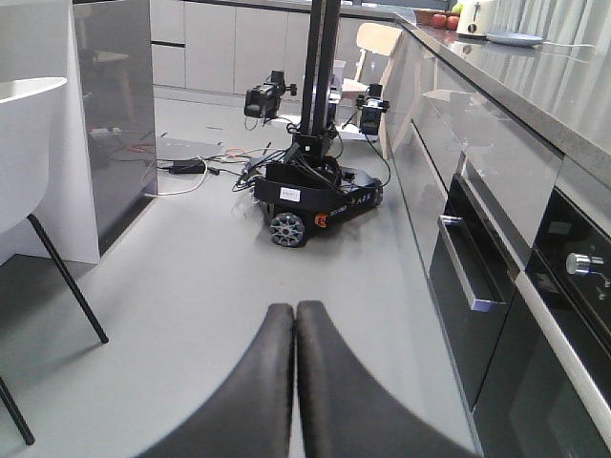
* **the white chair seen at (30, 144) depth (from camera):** 98.0cm
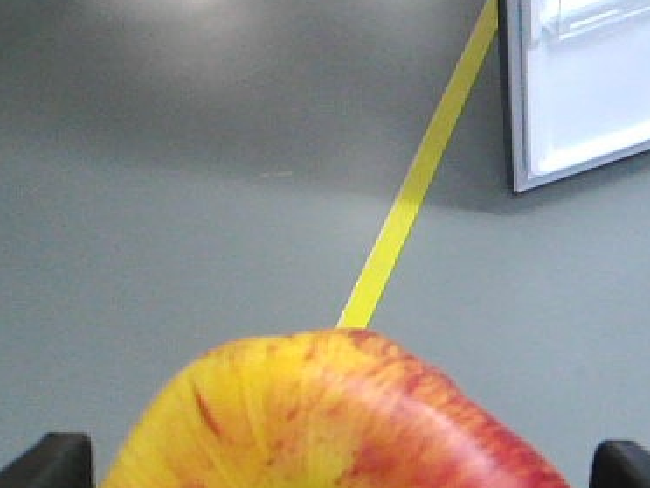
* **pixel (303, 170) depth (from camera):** 185.7cm
